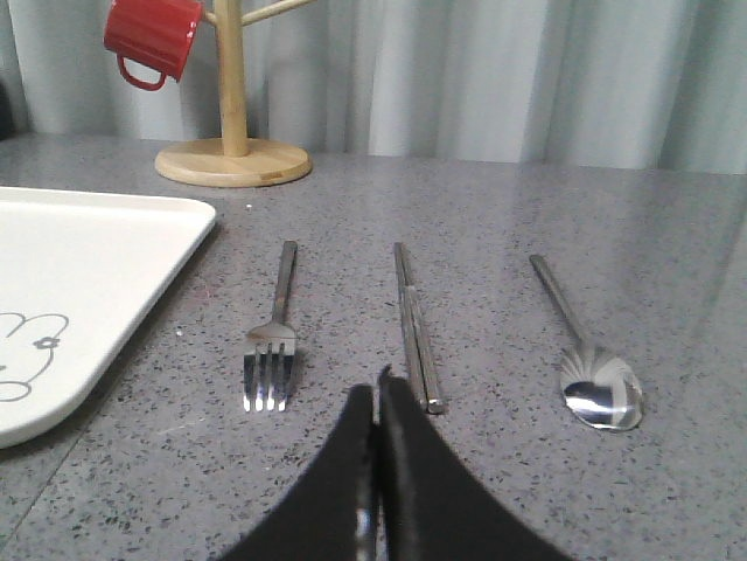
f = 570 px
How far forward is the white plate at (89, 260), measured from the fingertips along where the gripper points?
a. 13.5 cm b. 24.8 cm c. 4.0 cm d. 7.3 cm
b
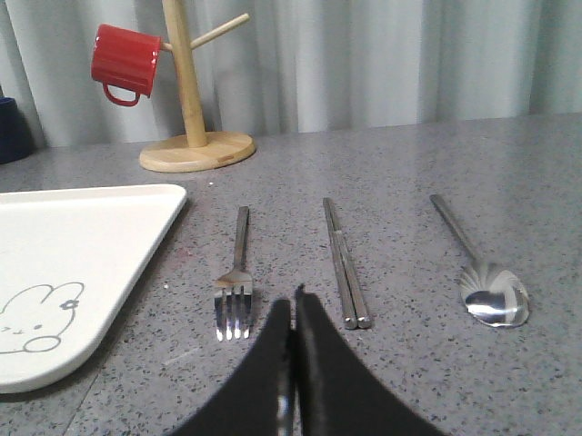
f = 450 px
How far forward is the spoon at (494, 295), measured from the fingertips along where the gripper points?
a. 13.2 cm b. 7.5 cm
a
